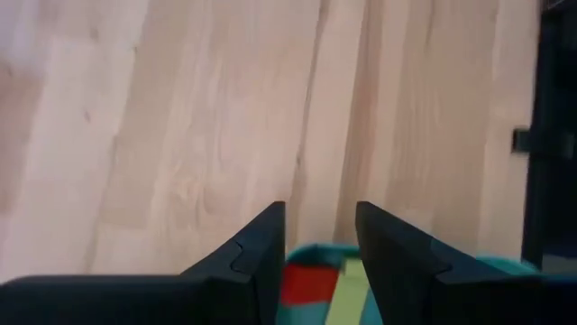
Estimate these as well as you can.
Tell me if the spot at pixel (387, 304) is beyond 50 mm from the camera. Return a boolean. true
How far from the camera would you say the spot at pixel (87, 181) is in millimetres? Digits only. 299
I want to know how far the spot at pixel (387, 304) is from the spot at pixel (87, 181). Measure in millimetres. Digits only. 322
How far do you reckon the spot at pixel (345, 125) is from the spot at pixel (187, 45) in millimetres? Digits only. 189
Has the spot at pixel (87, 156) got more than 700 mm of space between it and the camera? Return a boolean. false
